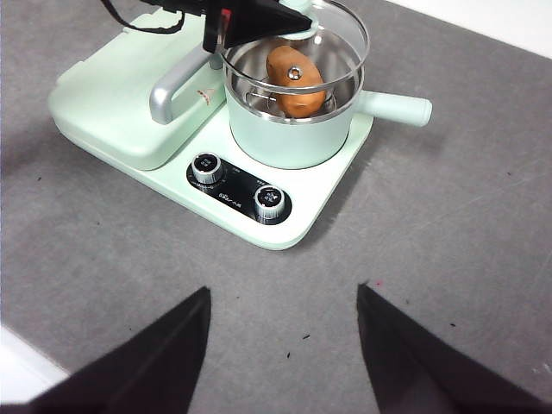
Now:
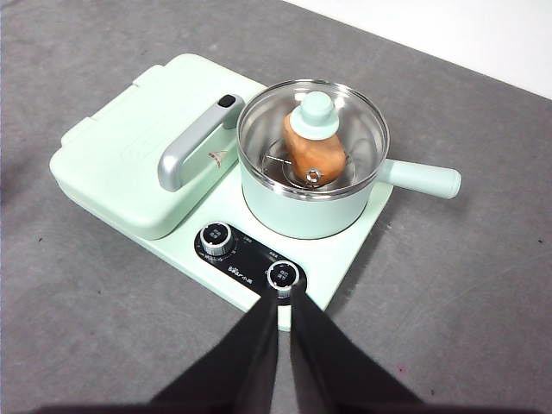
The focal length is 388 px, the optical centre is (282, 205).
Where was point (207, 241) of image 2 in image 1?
[198, 169]
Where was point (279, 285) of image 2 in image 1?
[266, 205]
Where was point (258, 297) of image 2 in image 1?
[246, 218]
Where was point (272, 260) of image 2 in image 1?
[259, 186]
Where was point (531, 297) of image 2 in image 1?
[499, 221]
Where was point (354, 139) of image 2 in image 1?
[331, 74]
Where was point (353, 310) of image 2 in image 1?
[335, 235]
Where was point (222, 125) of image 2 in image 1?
[209, 64]
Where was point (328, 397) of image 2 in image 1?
on the gripper
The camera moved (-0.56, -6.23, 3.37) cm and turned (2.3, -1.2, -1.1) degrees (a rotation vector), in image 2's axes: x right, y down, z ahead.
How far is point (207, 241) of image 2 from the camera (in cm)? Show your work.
In image 1: (198, 169)
Lens distortion: small
With the camera's turn undone = (198, 169) rotated by (-2.3, 1.2, 1.1) degrees = (207, 183)
Parallax in y = 183 - 241 = -58 px
Pixels from centre = 183 - 205 = -22 px
Depth = (focal length * move down - pixels from centre * move ahead) / parallax = (388 * (-6.23) - (-22) * 3.37) / (-58) = (-2417.24 - (-74.14)) / (-58) = -2343.1 / (-58) = 40.4 cm
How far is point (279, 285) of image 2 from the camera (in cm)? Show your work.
In image 1: (266, 205)
Lens distortion: small
With the camera's turn undone = (266, 205) rotated by (-2.3, 1.2, 1.1) degrees = (274, 220)
Parallax in y = 220 - 285 = -65 px
Pixels from centre = 220 - 205 = 15 px
Depth = (focal length * move down - pixels from centre * move ahead) / parallax = (388 * (-6.23) - 15 * 3.37) / (-65) = (-2417.24 - 50.55) / (-65) = -2467.79 / (-65) = 38.0 cm
